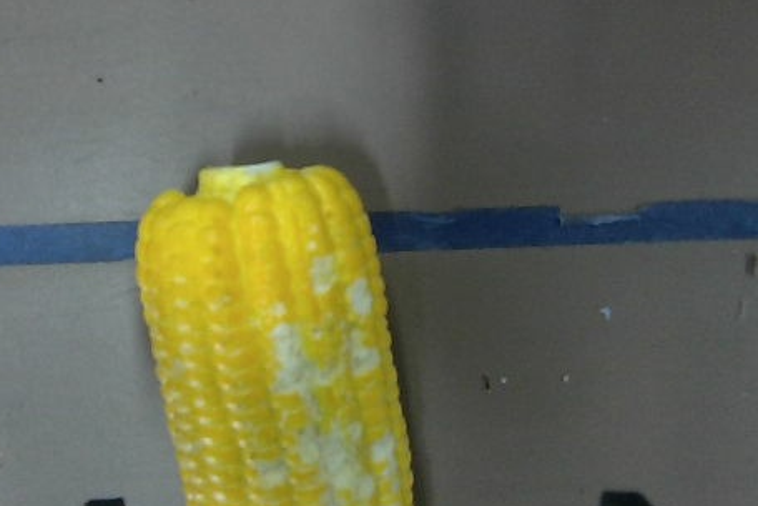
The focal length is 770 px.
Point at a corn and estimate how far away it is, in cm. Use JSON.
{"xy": [265, 305], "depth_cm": 14.7}
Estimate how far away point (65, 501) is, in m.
0.20
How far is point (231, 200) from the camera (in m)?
0.15
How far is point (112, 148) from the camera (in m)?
0.19
